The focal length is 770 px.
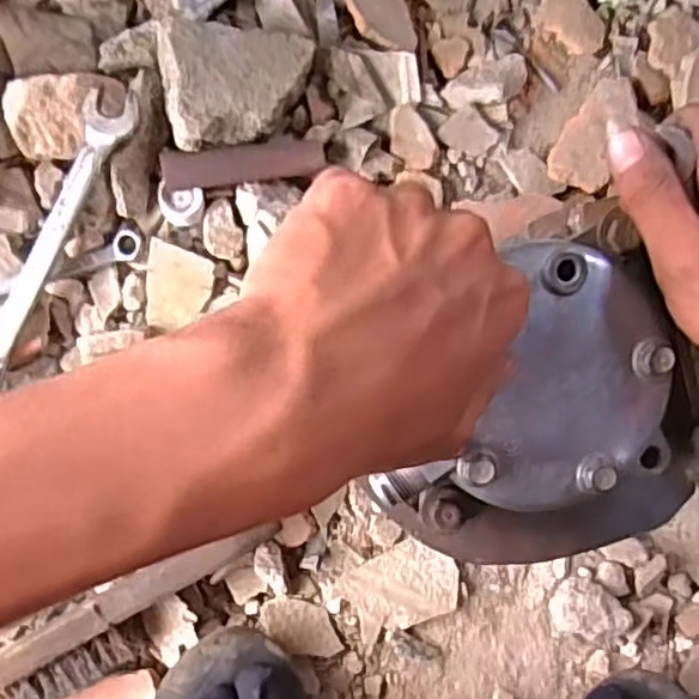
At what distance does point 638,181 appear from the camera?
32.1cm

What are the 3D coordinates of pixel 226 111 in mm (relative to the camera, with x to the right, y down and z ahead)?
(-72, -134, 510)

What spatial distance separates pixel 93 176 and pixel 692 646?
0.503 metres

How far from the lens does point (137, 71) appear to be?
54.6cm

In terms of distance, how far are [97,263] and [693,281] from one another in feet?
1.237

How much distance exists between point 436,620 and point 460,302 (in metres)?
0.343

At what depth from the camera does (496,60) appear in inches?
21.72

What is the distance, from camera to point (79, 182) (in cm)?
52.0

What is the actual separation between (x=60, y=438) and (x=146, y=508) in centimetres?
2.6

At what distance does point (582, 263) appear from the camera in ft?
1.064

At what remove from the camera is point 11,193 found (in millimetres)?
540

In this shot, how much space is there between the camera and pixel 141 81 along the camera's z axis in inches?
21.24

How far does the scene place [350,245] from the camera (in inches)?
9.03

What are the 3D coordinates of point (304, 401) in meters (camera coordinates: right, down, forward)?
(-0.011, 0.016, 0.200)

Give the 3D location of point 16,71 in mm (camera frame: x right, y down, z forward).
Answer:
(-207, -163, 542)

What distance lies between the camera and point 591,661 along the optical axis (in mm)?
496
